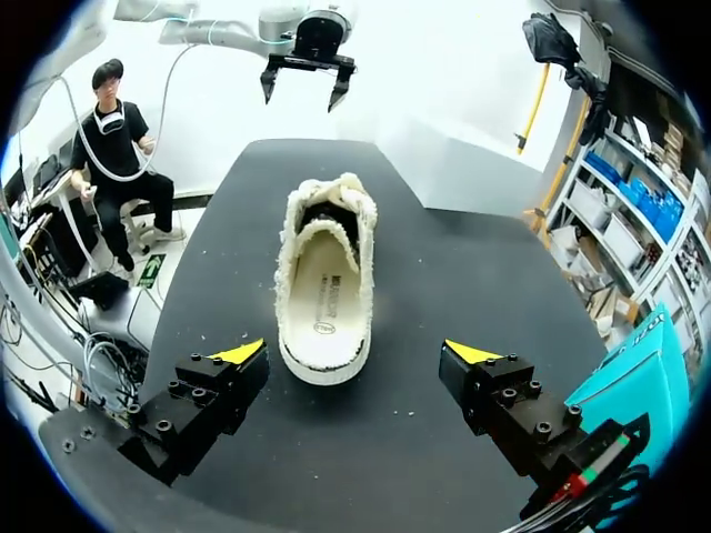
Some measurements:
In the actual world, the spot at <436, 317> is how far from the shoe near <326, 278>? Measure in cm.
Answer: about 12.6 centimeters
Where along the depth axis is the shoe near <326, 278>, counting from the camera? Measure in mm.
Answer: about 222 millimeters
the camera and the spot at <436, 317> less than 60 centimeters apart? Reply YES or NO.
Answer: YES
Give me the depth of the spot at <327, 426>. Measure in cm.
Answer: about 15.1 centimeters
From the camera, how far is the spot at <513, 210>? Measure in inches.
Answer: about 17.8 inches
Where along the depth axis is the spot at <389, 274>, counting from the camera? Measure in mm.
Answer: about 278 millimeters
